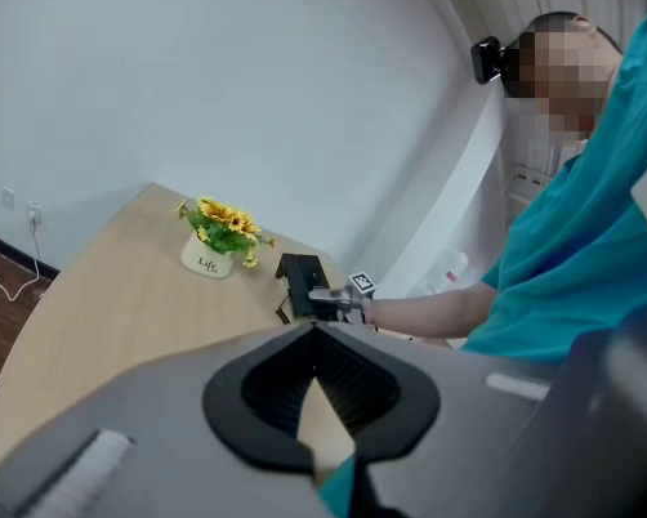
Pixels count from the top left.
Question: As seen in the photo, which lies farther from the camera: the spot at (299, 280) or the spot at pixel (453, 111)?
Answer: The spot at pixel (453, 111) is the farther one.

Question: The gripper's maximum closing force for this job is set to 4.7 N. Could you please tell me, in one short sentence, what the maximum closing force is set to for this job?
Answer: The maximum closing force is set to 4.7 N.

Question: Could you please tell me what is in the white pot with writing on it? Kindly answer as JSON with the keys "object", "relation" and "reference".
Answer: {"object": "yellow flowers with green leaves", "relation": "in", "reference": "white pot"}

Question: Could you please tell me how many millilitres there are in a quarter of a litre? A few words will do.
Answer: 250 millilitres

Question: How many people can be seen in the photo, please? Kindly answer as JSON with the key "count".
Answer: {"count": 1}

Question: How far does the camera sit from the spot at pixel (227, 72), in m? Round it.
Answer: The camera is 0.46 m from the spot at pixel (227, 72).

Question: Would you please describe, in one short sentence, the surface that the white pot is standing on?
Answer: The pot is standing on a light-coloured wooden table.

